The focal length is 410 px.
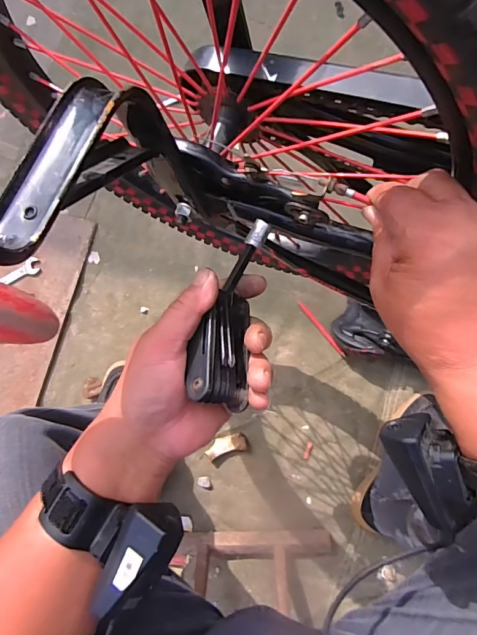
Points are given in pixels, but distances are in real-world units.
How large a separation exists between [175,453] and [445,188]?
0.24 meters

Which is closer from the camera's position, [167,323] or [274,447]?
[167,323]

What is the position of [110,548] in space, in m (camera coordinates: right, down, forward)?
(-0.080, 0.144, 0.253)

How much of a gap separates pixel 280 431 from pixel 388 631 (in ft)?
1.38

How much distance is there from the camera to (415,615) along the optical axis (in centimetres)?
36.9

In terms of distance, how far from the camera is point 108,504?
26.3 centimetres

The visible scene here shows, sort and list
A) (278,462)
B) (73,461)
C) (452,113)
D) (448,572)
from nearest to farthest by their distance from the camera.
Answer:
(452,113) → (73,461) → (448,572) → (278,462)

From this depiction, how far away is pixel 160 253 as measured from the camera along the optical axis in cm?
83.0

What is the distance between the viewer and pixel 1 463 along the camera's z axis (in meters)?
0.33

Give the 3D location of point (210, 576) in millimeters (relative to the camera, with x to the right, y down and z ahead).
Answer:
(-52, 476, 749)

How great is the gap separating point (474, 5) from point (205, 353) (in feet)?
0.68

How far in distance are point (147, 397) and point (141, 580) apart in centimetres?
10.7

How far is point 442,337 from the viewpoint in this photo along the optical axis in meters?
0.23

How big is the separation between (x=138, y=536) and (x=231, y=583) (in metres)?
0.63

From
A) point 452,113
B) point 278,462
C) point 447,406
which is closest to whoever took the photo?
point 452,113

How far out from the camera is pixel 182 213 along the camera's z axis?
0.35 meters

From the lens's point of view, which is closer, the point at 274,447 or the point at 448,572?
the point at 448,572

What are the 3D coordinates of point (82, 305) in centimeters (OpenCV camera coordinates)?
(-32.2, -2.5, 83.8)

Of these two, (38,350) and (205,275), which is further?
(38,350)

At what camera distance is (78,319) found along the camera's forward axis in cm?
83.5

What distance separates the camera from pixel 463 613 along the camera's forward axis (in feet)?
1.11

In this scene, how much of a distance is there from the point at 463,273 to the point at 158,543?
22.9 centimetres

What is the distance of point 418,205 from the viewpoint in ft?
0.78
